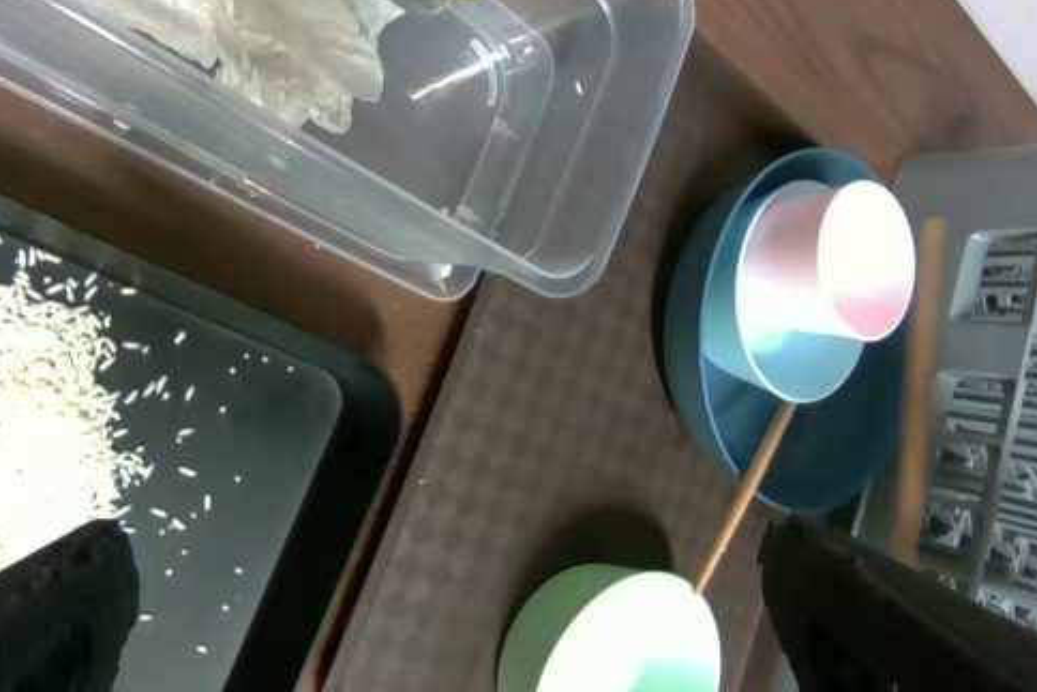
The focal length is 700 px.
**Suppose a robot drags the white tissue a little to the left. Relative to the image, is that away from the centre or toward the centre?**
away from the centre

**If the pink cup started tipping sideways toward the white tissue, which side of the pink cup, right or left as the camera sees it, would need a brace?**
left

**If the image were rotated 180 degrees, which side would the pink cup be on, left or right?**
left

